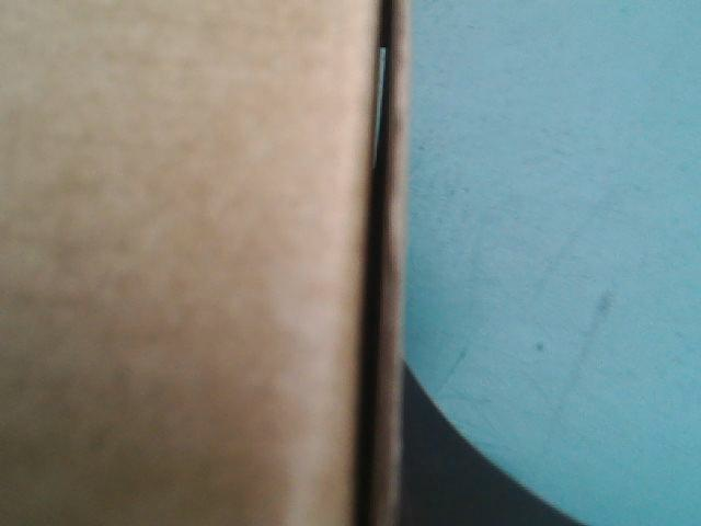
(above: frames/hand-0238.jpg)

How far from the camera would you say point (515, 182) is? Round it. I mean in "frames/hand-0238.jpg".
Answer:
27 centimeters
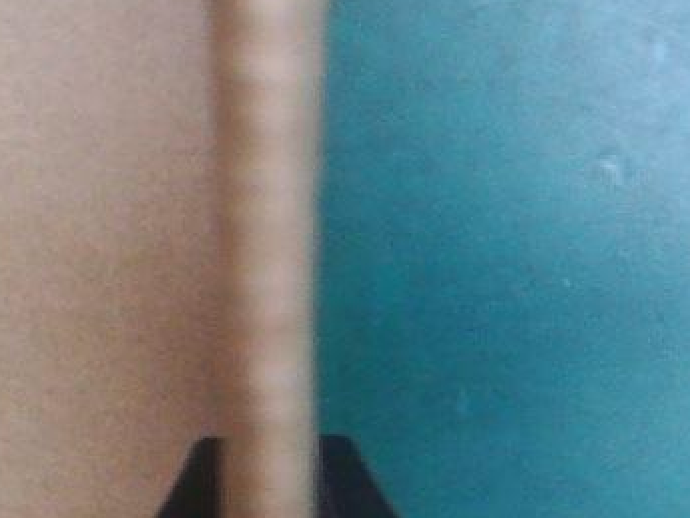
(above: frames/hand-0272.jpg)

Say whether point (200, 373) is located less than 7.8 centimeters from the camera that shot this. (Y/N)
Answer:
N
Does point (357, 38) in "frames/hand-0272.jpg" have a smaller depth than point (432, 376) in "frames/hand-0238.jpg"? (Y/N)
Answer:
Y
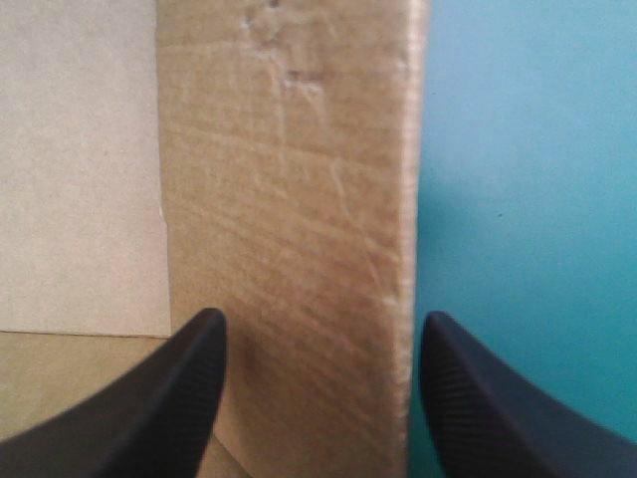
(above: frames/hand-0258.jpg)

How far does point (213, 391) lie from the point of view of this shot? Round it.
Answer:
11 centimeters
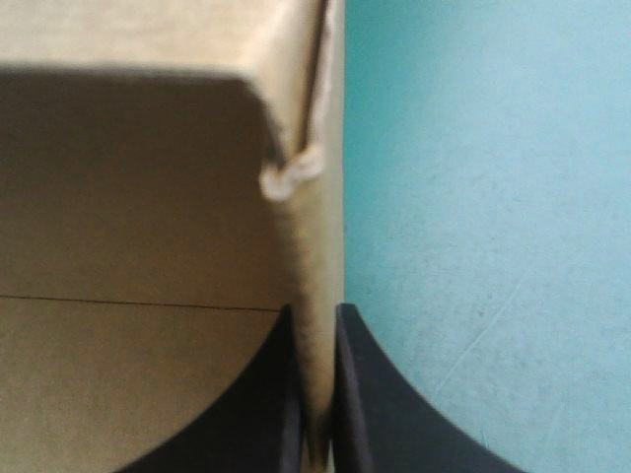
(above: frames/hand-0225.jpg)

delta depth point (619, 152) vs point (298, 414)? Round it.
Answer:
17 centimeters
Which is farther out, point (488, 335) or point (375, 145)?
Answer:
point (375, 145)
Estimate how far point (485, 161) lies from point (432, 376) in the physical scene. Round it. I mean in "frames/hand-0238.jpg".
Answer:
11 centimeters
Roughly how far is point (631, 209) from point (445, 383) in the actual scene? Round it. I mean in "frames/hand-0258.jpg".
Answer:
13 centimeters
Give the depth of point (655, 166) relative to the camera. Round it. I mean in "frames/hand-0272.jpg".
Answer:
14 centimeters
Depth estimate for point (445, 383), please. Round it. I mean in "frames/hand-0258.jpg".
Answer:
10 centimeters
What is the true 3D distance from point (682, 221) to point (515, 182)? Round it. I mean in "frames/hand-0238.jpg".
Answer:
8 centimeters
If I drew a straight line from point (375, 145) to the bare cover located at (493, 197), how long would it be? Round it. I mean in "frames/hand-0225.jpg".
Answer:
7 centimeters
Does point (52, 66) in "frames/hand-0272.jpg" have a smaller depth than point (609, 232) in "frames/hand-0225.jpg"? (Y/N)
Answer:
Y
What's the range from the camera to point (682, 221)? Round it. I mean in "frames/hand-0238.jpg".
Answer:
26 centimeters
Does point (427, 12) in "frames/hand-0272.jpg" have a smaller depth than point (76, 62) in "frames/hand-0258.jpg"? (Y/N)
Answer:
Y
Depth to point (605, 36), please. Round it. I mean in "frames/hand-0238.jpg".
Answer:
26 centimeters
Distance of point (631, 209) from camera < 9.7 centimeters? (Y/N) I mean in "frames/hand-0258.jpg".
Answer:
N
